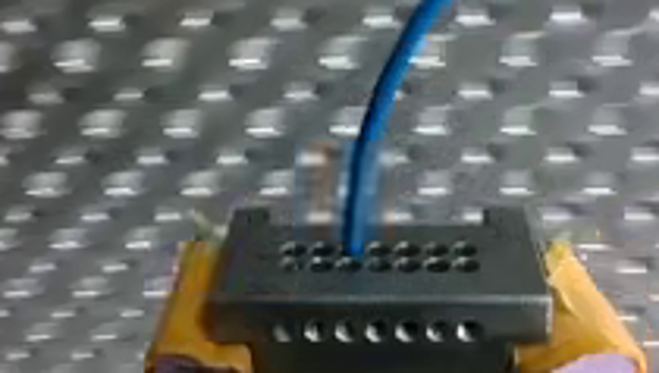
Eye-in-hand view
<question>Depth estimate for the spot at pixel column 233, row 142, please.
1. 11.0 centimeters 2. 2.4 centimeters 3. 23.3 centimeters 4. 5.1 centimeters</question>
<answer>3. 23.3 centimeters</answer>
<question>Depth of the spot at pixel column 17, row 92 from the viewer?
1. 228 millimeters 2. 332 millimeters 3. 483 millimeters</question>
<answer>1. 228 millimeters</answer>
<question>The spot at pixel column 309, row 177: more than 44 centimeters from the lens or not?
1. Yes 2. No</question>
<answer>2. No</answer>
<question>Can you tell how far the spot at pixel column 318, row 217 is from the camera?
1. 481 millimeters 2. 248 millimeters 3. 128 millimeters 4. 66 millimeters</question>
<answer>2. 248 millimeters</answer>
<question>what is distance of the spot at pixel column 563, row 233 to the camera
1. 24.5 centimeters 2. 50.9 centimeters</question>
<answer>1. 24.5 centimeters</answer>
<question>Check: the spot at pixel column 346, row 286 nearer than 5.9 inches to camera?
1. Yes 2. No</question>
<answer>1. Yes</answer>
